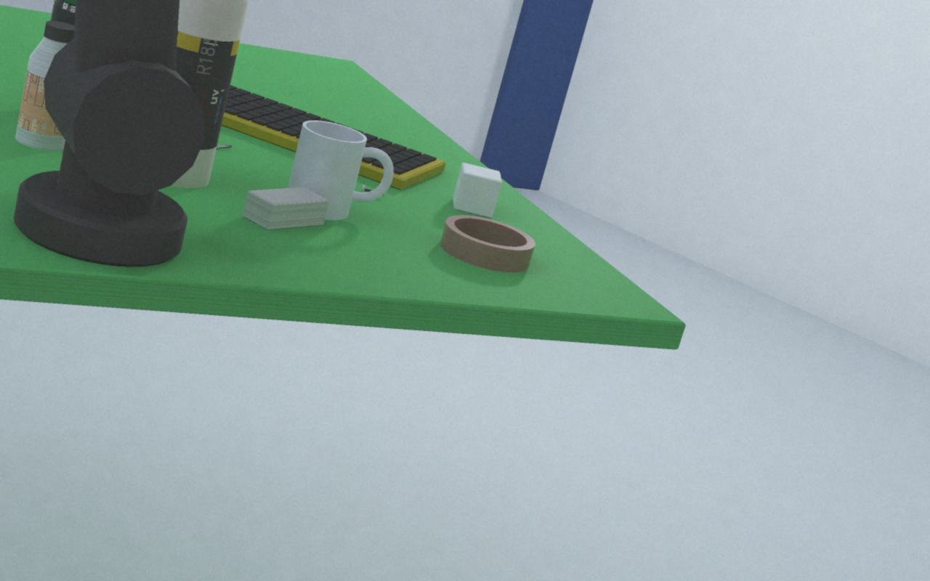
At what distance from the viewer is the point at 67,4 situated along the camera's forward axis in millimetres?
1672

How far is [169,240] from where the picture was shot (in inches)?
54.92

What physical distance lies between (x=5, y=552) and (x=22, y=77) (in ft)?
2.69

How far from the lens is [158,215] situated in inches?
55.57

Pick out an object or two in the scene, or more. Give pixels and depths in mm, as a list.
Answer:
- mug [336, 165]: 1621 mm

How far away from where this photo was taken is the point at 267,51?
2.29m

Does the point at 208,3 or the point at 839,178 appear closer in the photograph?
the point at 208,3

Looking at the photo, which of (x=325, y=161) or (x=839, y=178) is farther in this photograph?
(x=839, y=178)

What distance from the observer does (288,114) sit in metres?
1.92

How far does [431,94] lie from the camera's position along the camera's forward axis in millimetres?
5249

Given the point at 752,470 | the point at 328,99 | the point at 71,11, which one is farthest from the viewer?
the point at 752,470

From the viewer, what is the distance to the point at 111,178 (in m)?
1.35

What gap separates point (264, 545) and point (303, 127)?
1.11 m

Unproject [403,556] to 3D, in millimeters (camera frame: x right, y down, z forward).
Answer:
(-99, 428, 2655)

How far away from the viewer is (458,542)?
9.025ft

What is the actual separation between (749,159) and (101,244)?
3.46 m

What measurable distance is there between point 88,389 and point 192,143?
5.424 feet

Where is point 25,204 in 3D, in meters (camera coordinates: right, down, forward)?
(-0.365, -0.072, 1.372)
